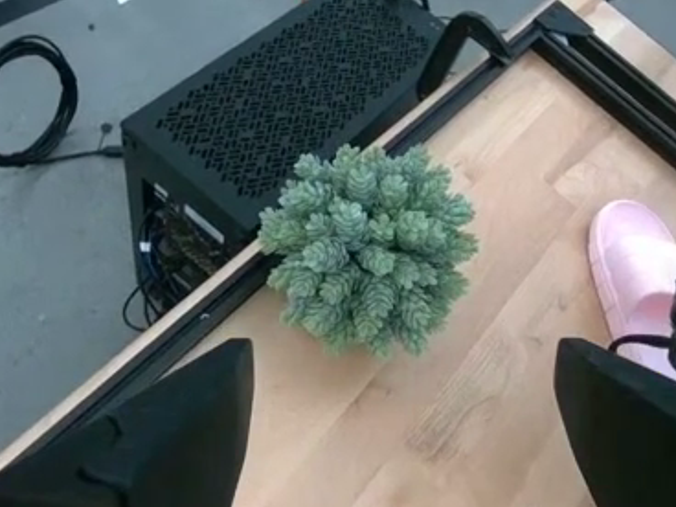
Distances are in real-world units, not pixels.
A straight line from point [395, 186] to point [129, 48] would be 149.3 cm long.
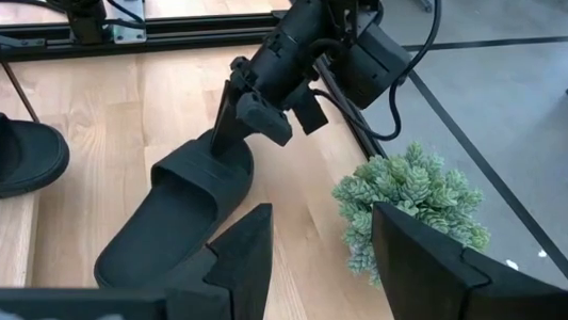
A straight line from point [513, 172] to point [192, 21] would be 177.5 cm long.
